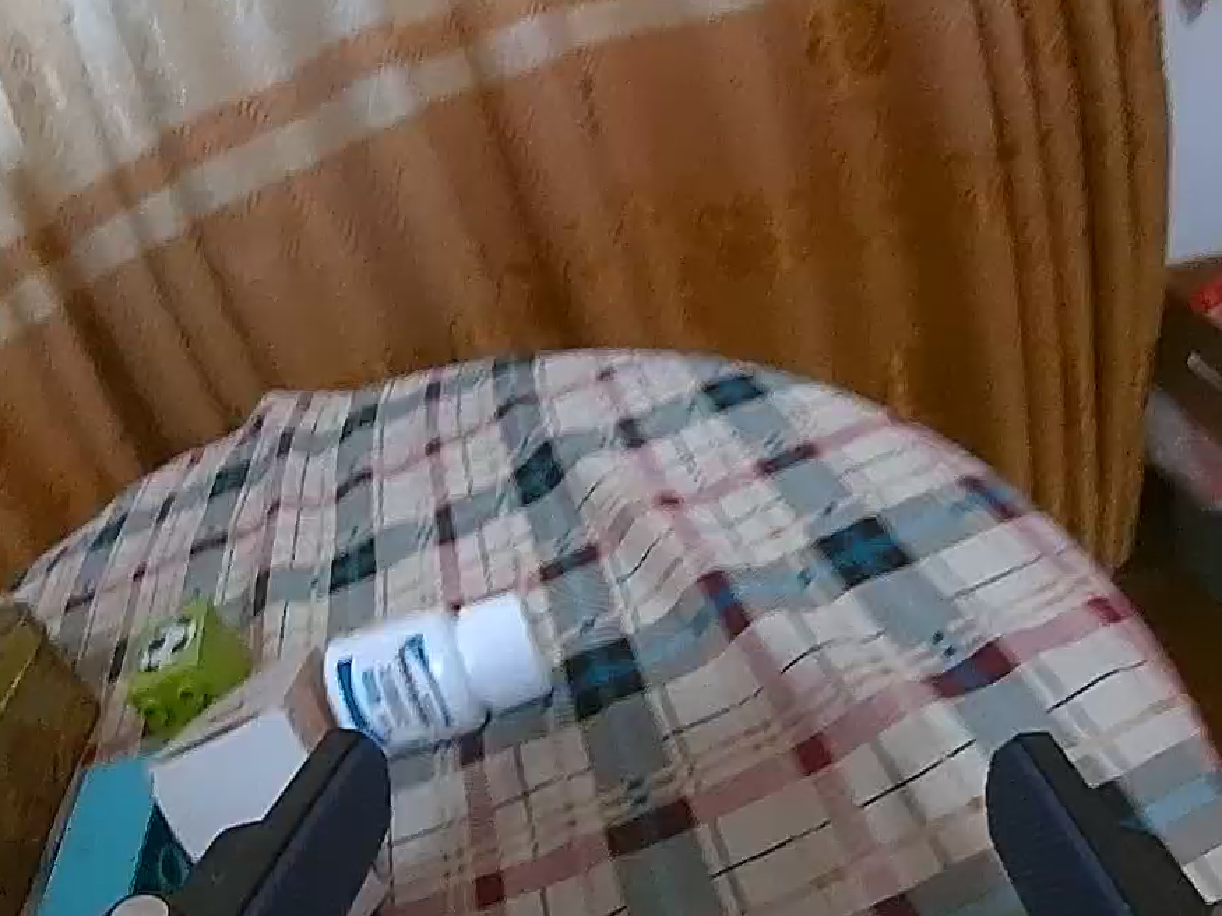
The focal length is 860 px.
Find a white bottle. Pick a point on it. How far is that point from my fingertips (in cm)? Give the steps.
Where the fingertips would meet: pixel (691, 742), depth ≈ 12.9 cm
White bottle: pixel (414, 680), depth ≈ 20.6 cm
Ahead = object depth - fingertip depth = 20.6 - 12.9 = 7.7 cm
Right of the fingertips ≈ -6.9 cm
Down from the fingertips ≈ 0.8 cm
Straight-line distance = √(ahead² + right² + down²) = √(7.7² + (-6.9)² + 0.8²) = 10.4 cm
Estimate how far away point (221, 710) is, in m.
0.189
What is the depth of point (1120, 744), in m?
0.157
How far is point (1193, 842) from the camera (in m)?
0.134
